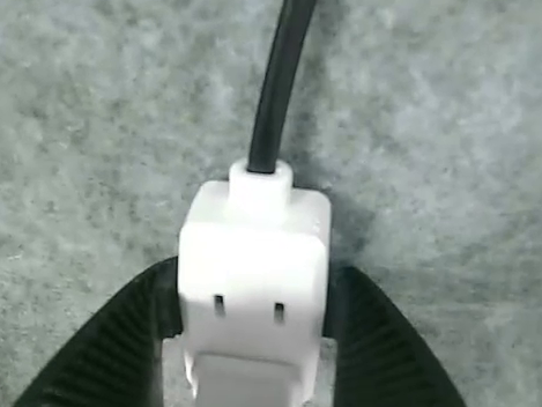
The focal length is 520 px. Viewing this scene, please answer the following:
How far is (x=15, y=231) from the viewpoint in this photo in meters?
0.13

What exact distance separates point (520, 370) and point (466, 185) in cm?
5.5

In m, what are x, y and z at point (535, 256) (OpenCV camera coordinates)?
(0.055, 0.011, 0.108)

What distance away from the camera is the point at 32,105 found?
110 millimetres

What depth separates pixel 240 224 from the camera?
97mm

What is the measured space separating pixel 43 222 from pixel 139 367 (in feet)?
0.18

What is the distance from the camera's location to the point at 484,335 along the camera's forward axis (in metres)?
0.12

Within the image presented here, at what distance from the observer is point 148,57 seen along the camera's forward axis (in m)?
0.10

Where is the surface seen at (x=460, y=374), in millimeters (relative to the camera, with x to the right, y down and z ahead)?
(48, 43, 132)

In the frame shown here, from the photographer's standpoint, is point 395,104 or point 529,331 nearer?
point 395,104

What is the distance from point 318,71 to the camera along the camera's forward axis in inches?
3.72

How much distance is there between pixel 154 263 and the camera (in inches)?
5.11

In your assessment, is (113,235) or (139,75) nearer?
(139,75)

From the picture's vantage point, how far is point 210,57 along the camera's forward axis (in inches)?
3.81

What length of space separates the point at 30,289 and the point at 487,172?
12.0cm

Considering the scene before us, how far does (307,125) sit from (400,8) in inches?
1.06

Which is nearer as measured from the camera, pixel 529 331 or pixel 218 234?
pixel 218 234
